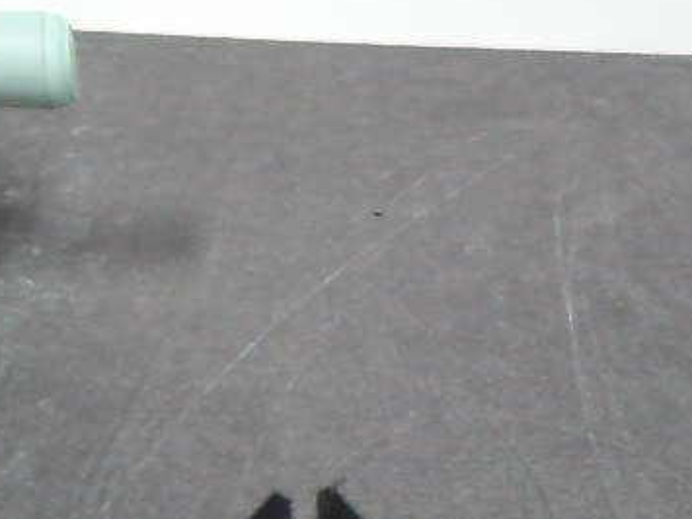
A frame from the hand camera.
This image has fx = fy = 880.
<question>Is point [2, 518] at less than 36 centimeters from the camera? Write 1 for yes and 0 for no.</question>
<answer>1</answer>
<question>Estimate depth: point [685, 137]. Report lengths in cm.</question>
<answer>59.5 centimeters</answer>
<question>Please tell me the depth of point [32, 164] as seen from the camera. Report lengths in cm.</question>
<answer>48.1 centimeters</answer>
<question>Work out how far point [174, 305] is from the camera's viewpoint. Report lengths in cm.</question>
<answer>37.4 centimeters</answer>
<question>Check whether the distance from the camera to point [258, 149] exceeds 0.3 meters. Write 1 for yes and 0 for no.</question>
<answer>1</answer>
